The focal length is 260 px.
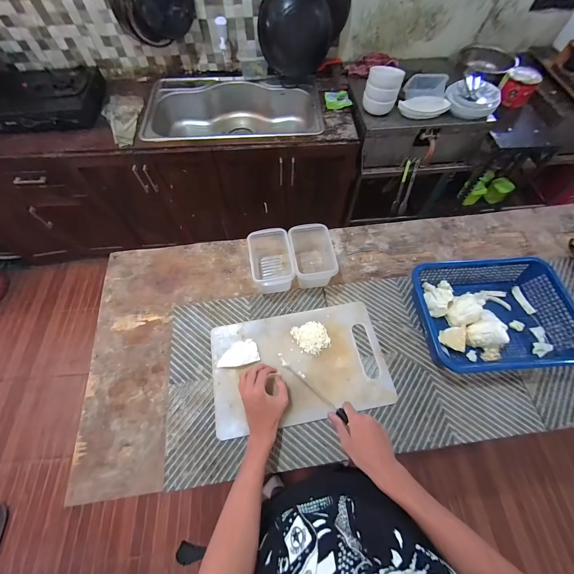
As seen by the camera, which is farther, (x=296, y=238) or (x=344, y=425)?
(x=296, y=238)

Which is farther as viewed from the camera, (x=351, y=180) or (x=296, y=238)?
(x=351, y=180)

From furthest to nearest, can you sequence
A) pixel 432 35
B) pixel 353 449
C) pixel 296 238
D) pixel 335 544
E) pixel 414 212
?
pixel 414 212, pixel 432 35, pixel 296 238, pixel 353 449, pixel 335 544

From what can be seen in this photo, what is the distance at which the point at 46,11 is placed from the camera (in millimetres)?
1151

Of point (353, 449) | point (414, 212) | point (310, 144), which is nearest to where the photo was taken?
point (353, 449)

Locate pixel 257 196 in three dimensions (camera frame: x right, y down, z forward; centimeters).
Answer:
(-16.2, -49.1, 143.0)

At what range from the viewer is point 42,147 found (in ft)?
4.058

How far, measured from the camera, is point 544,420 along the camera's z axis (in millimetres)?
566

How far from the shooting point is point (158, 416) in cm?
58.4

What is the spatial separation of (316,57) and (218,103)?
0.550m

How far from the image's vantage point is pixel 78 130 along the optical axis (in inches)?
50.19

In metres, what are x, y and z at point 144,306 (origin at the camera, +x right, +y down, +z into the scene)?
(-0.385, 0.053, 0.709)

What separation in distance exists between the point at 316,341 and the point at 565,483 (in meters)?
1.705

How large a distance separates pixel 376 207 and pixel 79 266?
1.998 meters

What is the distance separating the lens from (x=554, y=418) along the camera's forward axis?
1.870 ft

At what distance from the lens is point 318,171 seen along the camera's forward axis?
4.185 ft

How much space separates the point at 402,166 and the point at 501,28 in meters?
0.787

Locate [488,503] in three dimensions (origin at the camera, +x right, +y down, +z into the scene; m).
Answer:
(0.940, 1.009, 1.228)

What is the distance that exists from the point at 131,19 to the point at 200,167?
62.5cm

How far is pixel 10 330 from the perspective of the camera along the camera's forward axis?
1.627m

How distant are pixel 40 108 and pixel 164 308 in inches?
50.08

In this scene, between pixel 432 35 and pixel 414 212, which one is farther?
pixel 414 212

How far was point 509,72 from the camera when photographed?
115.8 cm
